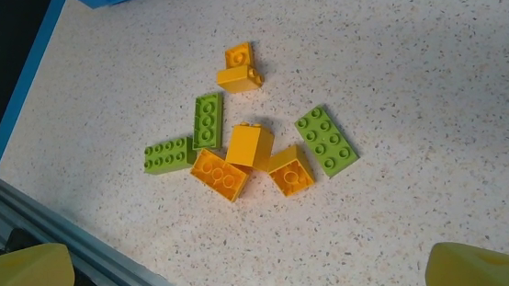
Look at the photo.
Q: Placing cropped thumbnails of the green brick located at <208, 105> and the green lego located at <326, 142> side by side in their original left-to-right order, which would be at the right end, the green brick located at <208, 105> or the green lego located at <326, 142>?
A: The green lego.
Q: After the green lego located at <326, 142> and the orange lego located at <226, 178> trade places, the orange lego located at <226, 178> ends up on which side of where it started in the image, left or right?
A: Right.
